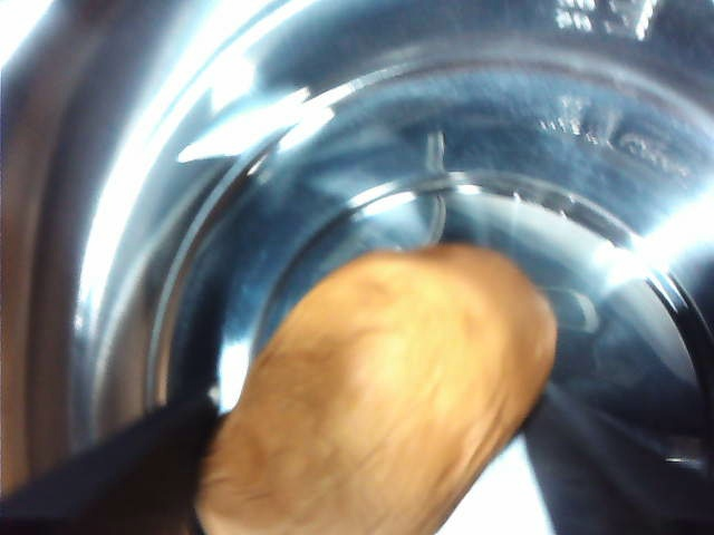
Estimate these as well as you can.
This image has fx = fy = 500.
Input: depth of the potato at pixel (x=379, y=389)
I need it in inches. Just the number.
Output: 3.4
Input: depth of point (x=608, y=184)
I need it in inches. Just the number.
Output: 4.9
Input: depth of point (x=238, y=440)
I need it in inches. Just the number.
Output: 3.5
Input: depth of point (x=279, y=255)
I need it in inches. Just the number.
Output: 6.1
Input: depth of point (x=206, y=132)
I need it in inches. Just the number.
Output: 5.3
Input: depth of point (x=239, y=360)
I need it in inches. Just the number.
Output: 6.2
